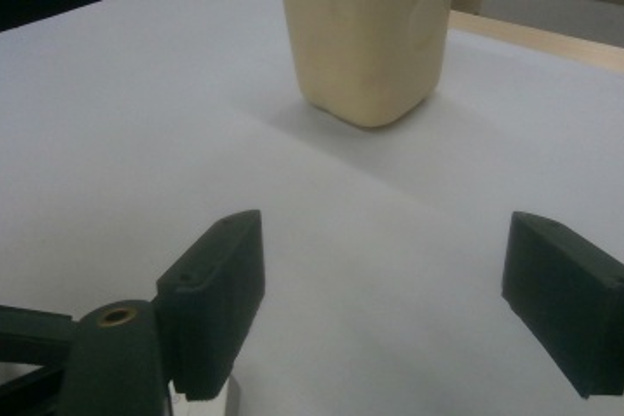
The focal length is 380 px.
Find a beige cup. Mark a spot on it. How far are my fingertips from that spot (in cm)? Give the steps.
Where the fingertips would meet: at (381, 230), depth: about 11.2 cm
Beige cup: at (366, 52), depth: about 21.1 cm
Ahead = object depth - fingertip depth = 21.1 - 11.2 = 9.9 cm
Right of the fingertips: about 0.0 cm
Down from the fingertips: about -9.4 cm
Distance = sqrt(ahead^2 + right^2 + down^2) = sqrt(9.9^2 + 0.0^2 + (-9.4)^2) = 13.7 cm
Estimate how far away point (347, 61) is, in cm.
22.0
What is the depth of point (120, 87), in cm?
31.2
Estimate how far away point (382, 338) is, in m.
0.16
